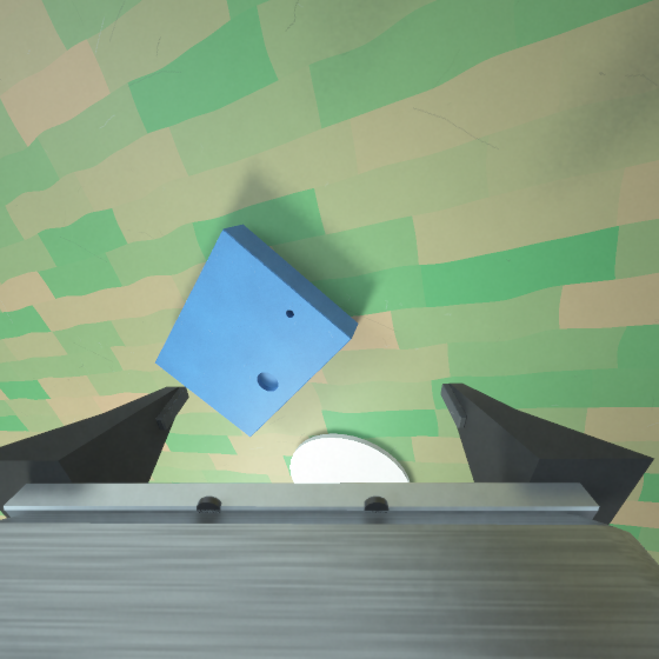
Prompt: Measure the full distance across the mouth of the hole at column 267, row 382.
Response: ~1.4 centimeters.

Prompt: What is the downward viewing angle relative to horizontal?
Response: ~60°.

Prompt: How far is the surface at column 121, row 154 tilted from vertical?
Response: ~90°.

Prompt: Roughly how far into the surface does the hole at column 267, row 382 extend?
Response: ~0.4 centimeters.

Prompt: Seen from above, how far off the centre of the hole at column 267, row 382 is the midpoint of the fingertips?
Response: ~6.1 centimeters.

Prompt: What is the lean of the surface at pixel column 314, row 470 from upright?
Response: ~90°.

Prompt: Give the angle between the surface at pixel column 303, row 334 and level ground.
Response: ~0°.

